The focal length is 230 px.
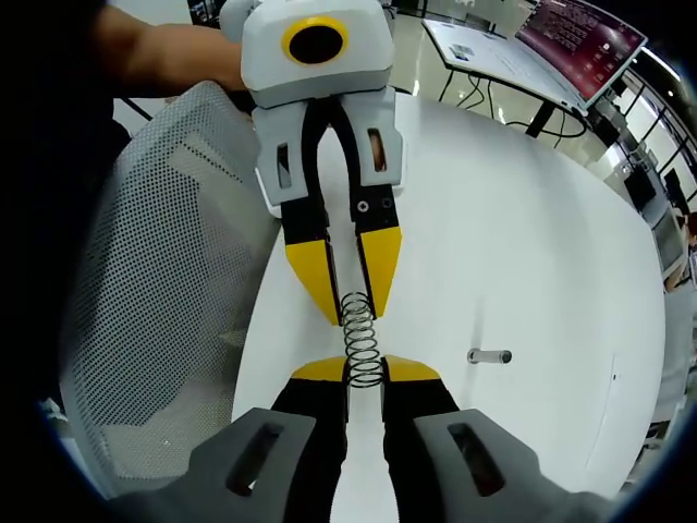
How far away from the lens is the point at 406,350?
0.664 feet

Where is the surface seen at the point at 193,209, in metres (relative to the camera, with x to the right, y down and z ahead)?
(-0.165, -0.048, 0.186)

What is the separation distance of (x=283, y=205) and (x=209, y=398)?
9.87 inches

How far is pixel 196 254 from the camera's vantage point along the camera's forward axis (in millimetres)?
200

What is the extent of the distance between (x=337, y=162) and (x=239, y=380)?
0.282m

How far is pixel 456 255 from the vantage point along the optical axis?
24.0 centimetres

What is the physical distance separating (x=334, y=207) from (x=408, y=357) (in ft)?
0.584

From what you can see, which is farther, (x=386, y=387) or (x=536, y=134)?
(x=536, y=134)

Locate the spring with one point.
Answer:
(359,341)

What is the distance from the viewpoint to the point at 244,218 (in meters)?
0.262

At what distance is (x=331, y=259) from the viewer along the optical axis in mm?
132

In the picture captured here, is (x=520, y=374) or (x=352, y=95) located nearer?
(x=352, y=95)

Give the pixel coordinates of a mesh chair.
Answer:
[164,295]

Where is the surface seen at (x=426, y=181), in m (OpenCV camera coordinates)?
(0.087, -0.098, 0.278)

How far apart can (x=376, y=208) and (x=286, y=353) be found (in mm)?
159

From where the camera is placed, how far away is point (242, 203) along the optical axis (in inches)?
9.92

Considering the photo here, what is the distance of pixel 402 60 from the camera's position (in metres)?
2.004

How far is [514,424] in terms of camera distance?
164 mm

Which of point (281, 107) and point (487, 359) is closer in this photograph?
point (281, 107)
